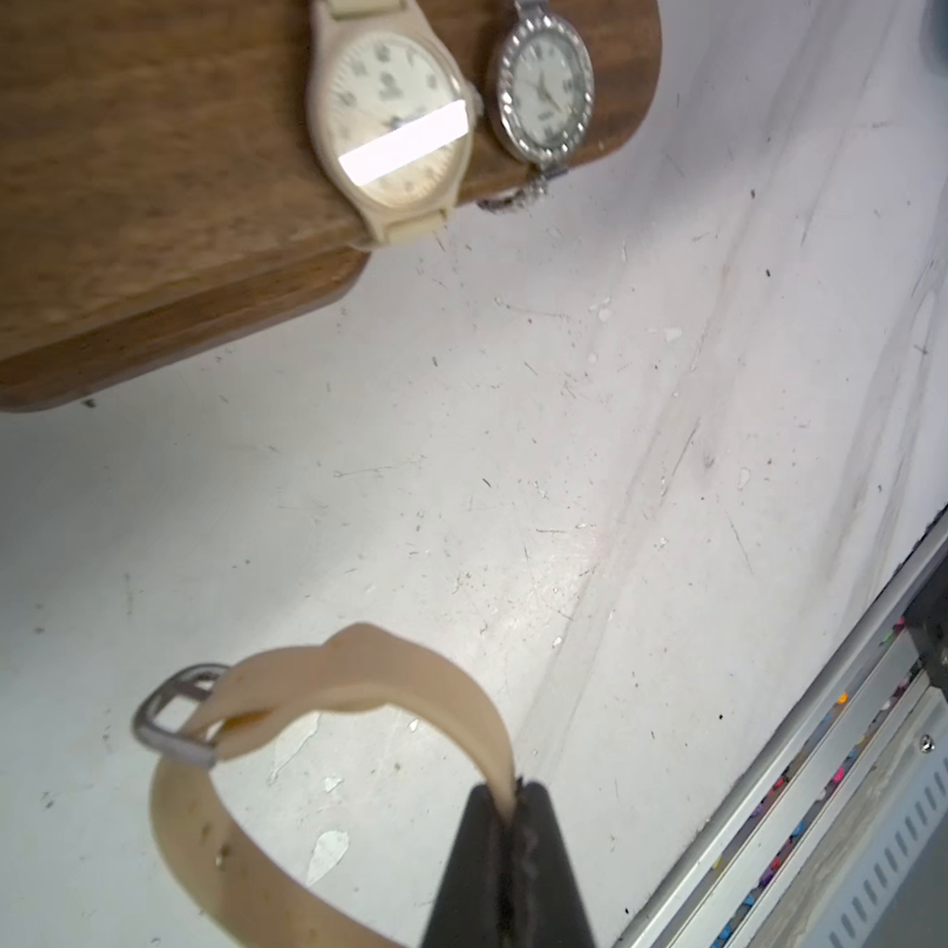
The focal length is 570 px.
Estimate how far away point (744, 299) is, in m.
0.270
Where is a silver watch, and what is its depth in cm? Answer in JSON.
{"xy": [540, 67], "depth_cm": 12.3}
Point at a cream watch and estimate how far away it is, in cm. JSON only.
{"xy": [393, 106], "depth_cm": 11.0}
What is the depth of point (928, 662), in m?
0.333
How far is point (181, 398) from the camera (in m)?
0.175
